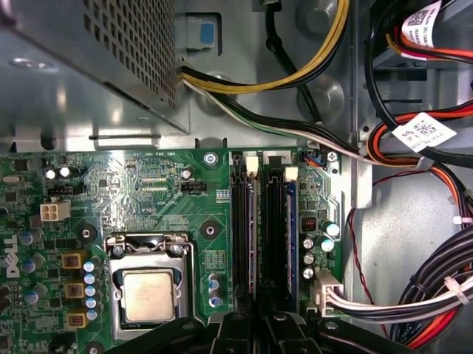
Prompt: If a crop mistakenly cut the processor socket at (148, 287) out of the photo, which half was removed, right or left? Return JSON.
Response: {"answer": "left"}

Prompt: Would a gripper entering from the left border of the photo reach the processor socket sooner than one entering from the right border? Return JSON.
Response: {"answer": "yes"}

Prompt: To put the motherboard at (123, 243) at the image centre by sliding the object itself, should it move left or right? Return JSON.
Response: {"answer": "right"}

